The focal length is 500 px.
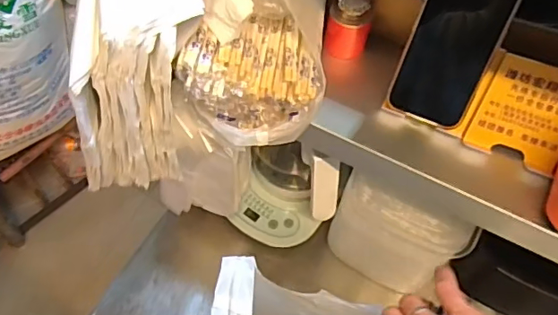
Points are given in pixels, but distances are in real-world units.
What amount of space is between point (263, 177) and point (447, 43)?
0.314 meters

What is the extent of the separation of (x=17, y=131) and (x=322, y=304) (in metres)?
1.100

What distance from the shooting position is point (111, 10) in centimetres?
36.3

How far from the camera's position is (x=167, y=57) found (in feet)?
1.299

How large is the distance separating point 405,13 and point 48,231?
144.7 cm

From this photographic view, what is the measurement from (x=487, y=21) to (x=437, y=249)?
9.76 inches

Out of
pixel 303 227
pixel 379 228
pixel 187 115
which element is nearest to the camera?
pixel 187 115

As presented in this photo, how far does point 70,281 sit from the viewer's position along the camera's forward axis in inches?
63.53

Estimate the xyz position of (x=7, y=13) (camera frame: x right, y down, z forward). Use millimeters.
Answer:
(-608, -322, 1018)

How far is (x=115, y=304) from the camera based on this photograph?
0.694 m

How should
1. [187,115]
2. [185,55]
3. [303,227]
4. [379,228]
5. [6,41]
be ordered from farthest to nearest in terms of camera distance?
[6,41]
[303,227]
[379,228]
[187,115]
[185,55]

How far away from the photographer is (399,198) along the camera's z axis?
0.620m

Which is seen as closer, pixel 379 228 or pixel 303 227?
pixel 379 228

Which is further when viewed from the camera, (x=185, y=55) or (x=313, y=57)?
(x=313, y=57)

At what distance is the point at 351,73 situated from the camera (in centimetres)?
58.5

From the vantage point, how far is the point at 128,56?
1.255 ft

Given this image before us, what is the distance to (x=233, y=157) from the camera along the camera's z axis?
59.7 cm

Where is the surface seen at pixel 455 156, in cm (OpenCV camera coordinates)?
(16.7, -0.3, 51.9)

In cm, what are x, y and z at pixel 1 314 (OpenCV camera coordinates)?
(-86.6, 49.1, 149.5)

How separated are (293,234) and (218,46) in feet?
1.224

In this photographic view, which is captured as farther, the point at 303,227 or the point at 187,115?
the point at 303,227

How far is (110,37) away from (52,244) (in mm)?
1442

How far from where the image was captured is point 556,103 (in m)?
0.485
